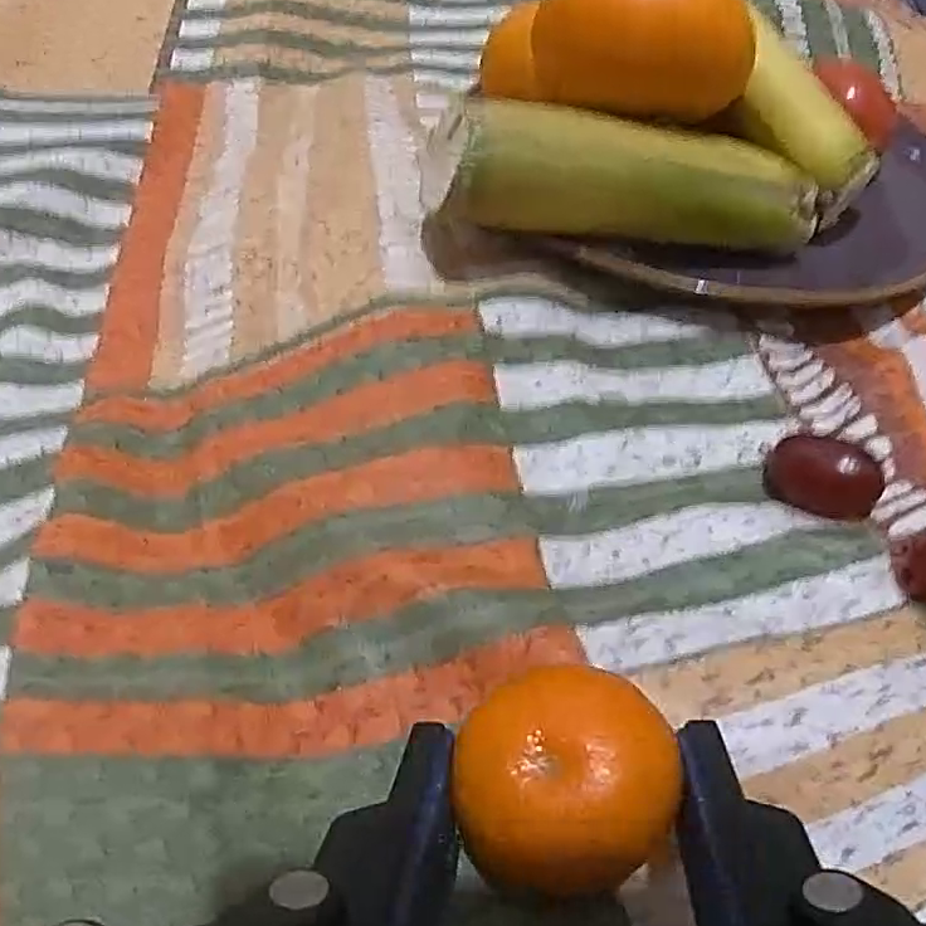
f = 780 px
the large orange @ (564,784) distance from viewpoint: 0.101 m.
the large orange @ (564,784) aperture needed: 0.033 m.
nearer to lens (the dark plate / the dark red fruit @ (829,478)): The dark red fruit.
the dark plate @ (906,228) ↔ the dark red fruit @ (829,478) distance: 0.131 m.
